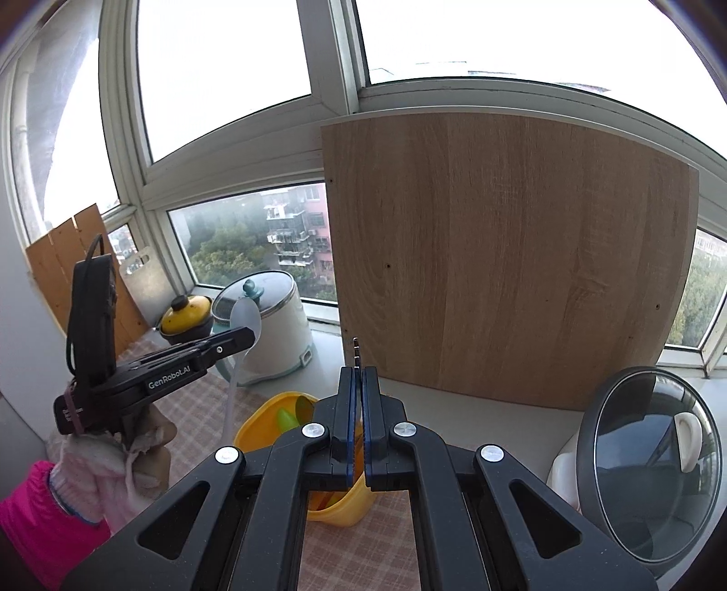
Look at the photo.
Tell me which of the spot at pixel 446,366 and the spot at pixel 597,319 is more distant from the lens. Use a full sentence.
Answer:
Of the spot at pixel 446,366 and the spot at pixel 597,319, the more distant from the viewpoint is the spot at pixel 446,366.
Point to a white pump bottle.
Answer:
The camera can't see the white pump bottle from here.
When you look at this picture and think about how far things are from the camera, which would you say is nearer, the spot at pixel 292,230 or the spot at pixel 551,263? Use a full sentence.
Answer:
In the comparison between the spot at pixel 292,230 and the spot at pixel 551,263, the closer to the camera is the spot at pixel 551,263.
